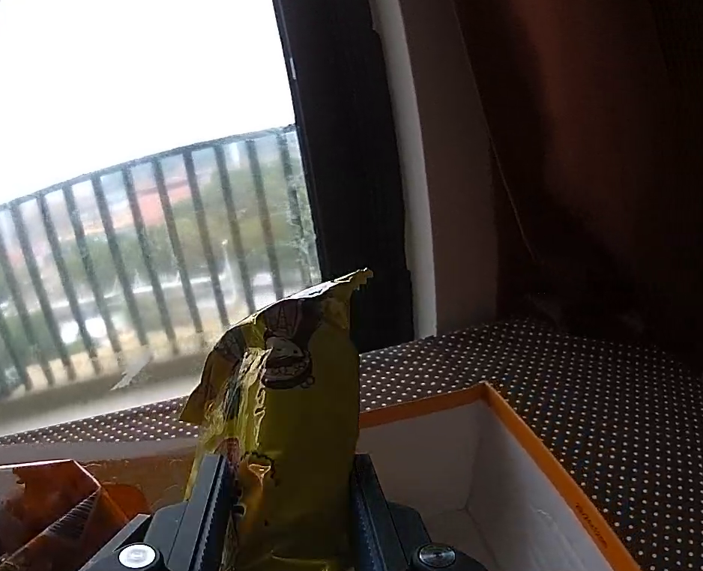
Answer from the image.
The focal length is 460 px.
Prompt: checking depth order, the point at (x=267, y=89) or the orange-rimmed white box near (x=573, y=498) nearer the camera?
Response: The orange-rimmed white box near (x=573, y=498) is closer.

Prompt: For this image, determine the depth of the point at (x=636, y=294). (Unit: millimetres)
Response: 442 mm, roughly.

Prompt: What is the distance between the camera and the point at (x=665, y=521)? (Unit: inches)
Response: The camera is 10.1 in from the point at (x=665, y=521).

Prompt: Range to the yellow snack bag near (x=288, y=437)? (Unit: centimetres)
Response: The depth is 11.7 cm.

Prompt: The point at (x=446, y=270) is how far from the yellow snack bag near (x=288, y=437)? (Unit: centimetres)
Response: Around 48.7 cm.

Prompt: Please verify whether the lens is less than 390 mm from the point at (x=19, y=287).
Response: no

